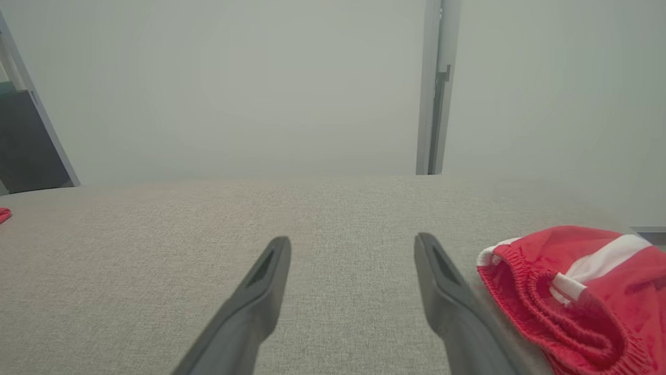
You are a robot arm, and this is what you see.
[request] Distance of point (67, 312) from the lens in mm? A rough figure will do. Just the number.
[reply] 260
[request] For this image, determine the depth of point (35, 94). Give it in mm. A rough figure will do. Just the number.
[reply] 738
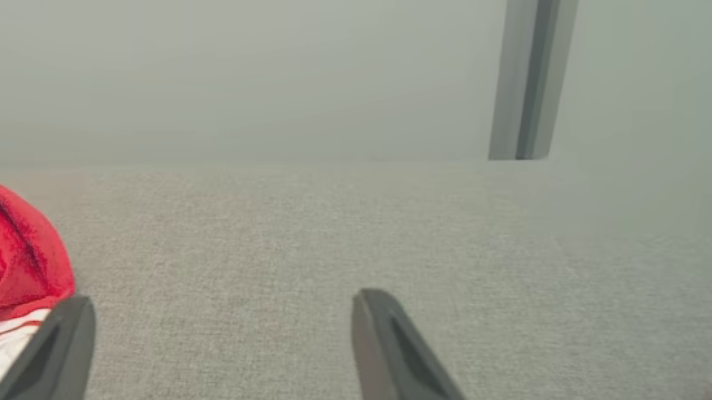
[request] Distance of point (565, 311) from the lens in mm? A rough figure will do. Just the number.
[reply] 312
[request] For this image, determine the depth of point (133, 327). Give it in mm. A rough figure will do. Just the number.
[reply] 282
